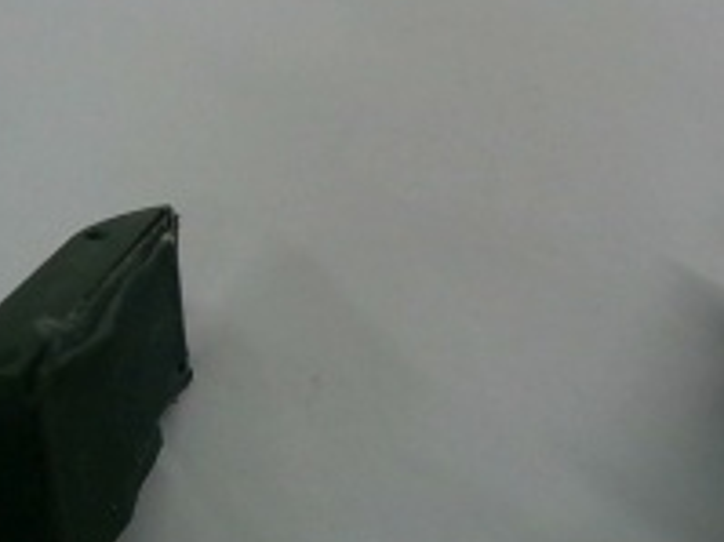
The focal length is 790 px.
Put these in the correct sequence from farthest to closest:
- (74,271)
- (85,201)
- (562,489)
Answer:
1. (85,201)
2. (562,489)
3. (74,271)

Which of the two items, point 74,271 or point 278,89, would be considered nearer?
point 74,271

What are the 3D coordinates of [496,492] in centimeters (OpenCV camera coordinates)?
(1.7, 2.7, 9.8)

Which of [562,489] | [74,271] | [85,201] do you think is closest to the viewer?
[74,271]

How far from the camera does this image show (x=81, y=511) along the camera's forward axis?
67mm

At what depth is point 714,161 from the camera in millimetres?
117

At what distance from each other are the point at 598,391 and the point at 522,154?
0.123 ft

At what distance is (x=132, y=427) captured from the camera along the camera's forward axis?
0.077 metres

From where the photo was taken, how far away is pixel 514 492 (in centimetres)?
9.8

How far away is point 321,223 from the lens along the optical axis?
4.53 inches

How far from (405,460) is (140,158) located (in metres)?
0.060

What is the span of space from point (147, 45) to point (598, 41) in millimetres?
75

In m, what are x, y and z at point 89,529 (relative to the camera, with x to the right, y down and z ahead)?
(-0.022, 0.021, 0.068)

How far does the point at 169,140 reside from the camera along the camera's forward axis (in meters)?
0.122

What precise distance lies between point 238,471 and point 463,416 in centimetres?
2.9

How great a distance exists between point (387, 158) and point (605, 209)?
1.31 inches

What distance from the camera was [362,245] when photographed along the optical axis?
11.3 cm

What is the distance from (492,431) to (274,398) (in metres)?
0.028

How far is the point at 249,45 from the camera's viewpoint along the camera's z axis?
0.129 m

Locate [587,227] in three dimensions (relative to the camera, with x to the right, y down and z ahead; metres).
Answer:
(0.033, -0.006, 0.113)

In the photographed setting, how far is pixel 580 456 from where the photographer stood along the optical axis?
100mm

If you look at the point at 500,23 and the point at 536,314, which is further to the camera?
the point at 500,23
